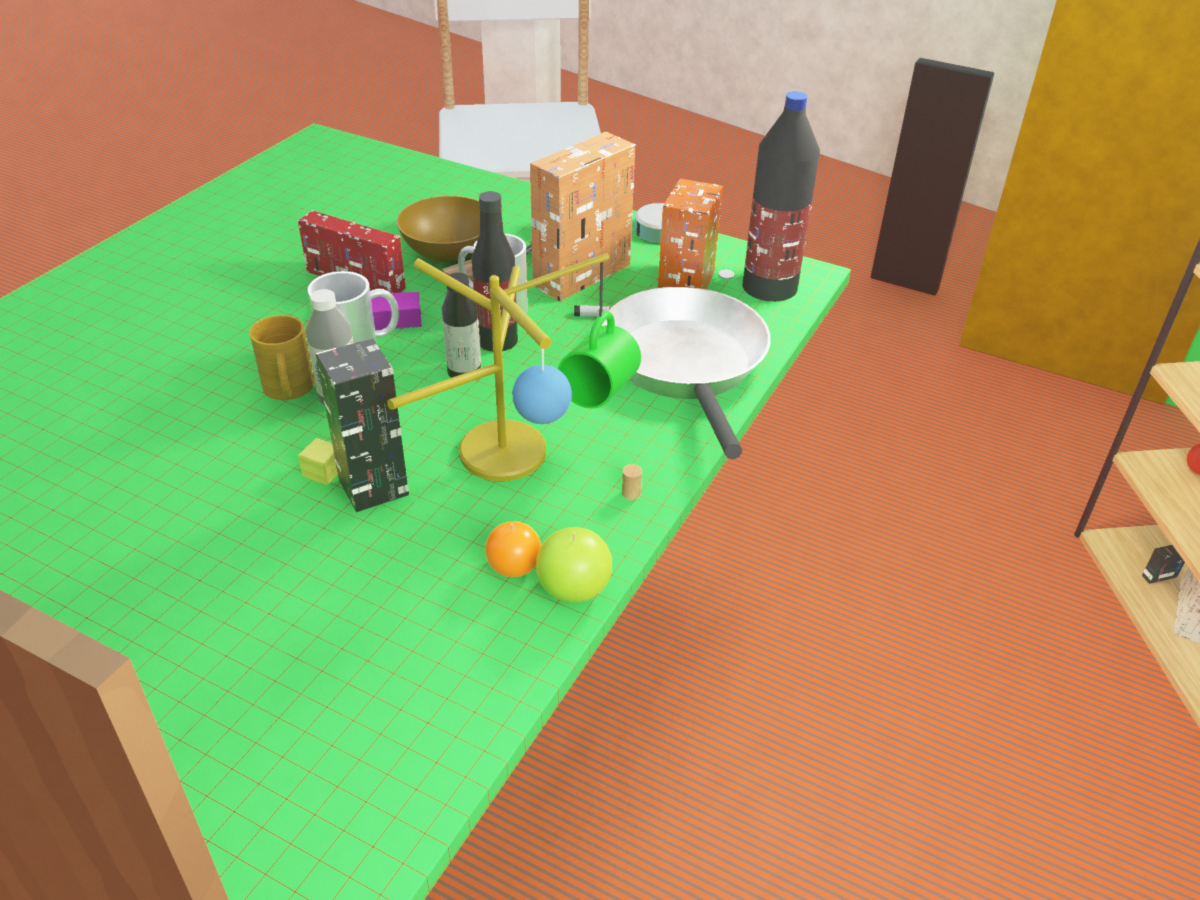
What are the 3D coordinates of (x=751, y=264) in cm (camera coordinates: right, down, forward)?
(23.2, -28.4, 167.0)

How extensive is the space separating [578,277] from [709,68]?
2695 millimetres

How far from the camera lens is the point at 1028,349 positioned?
116.05 inches

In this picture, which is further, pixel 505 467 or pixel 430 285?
pixel 430 285

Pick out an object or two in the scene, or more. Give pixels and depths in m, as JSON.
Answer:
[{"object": "mug", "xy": [284, 359], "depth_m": 1.421}, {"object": "box", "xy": [352, 251], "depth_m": 1.651}]

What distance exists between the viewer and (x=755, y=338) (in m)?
1.57

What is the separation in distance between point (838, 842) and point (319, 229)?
52.73 inches

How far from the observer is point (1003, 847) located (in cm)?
189.0

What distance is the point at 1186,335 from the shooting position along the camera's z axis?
107.17 inches

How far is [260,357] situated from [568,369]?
42.1 centimetres

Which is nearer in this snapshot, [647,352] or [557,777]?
[647,352]

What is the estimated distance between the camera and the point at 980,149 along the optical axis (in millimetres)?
3574

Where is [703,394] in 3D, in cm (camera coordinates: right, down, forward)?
(13.5, -7.3, 142.7)

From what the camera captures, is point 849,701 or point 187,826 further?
point 849,701

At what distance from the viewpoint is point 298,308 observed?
1.65m

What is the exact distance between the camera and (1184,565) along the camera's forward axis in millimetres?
2393

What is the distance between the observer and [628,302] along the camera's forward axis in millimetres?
1606

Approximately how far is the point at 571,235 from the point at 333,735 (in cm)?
84.2
